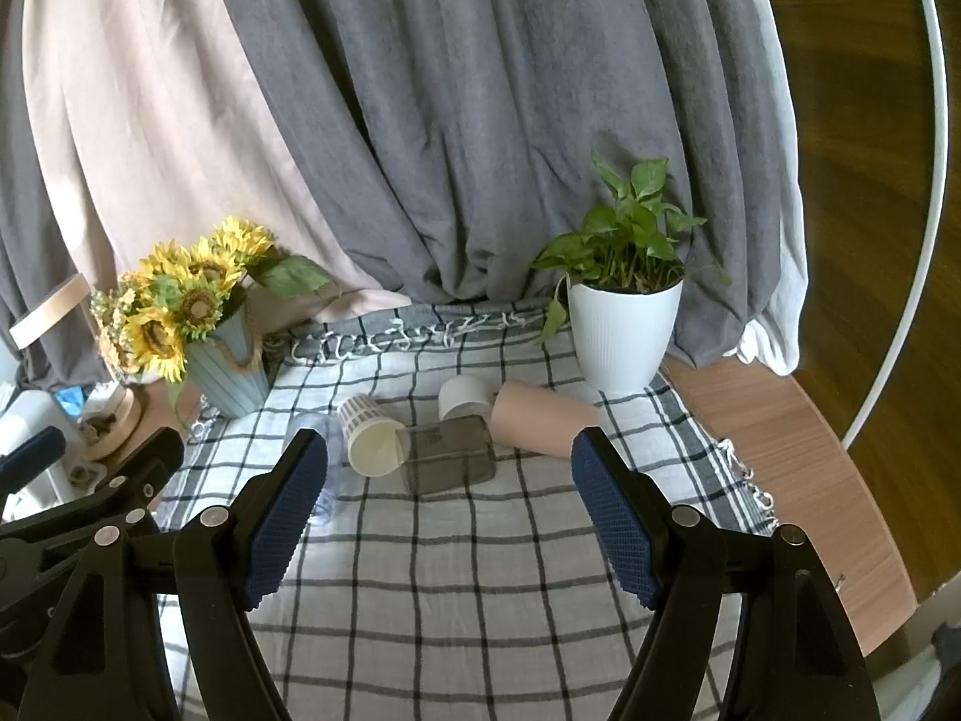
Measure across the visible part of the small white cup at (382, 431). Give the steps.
Physical size ≈ 6.5 cm
Edges: (345, 441), (404, 426)
Size in pixels = sqrt((404 - 345)^2 + (441 - 426)^2) = 61 px
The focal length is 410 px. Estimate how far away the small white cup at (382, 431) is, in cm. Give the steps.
Distance from the camera = focal length * physical size / size in pixels = 410 * 6.5 / 61 = 43.7 cm
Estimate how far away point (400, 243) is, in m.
0.564
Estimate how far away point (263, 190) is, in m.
0.524
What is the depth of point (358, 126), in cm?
46.8
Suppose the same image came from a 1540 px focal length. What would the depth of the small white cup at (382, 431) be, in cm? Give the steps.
Distance from the camera = focal length * physical size / size in pixels = 1540 * 6.5 / 61 = 164.1 cm
